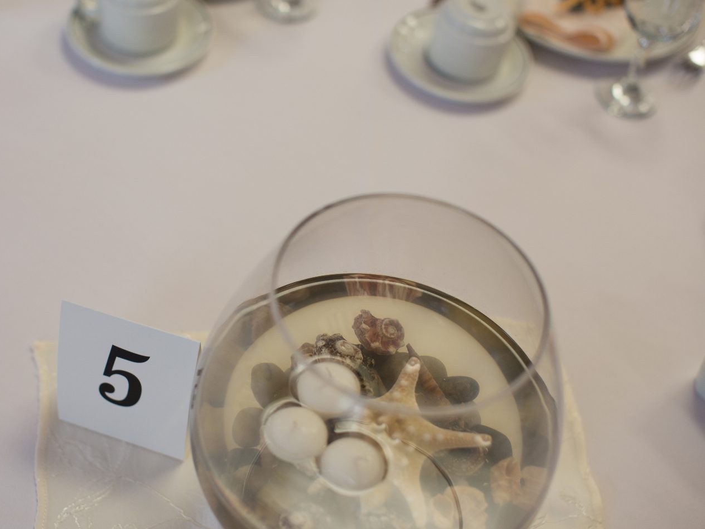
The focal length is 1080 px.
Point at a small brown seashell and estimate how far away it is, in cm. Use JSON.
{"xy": [428, 382], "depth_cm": 67.7}
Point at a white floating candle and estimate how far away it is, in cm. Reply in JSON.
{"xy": [295, 434], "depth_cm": 62.8}
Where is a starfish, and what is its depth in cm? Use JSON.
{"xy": [403, 445], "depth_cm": 62.6}
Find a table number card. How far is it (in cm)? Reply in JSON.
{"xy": [125, 379], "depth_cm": 71.2}
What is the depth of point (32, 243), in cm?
87.6
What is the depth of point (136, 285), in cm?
85.8
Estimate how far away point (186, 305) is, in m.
0.851
